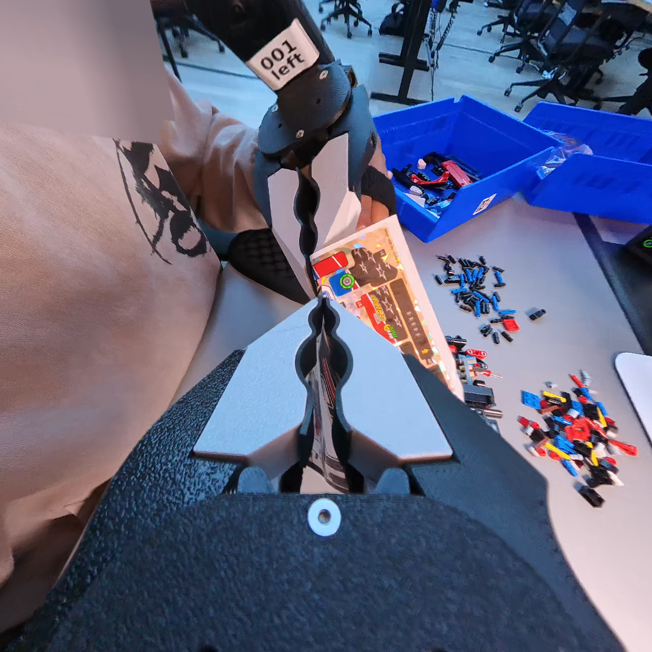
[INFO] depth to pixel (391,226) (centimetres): 14.4
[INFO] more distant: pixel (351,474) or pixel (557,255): pixel (557,255)
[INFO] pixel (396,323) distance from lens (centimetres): 13.6
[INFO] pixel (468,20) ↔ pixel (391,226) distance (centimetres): 667.1
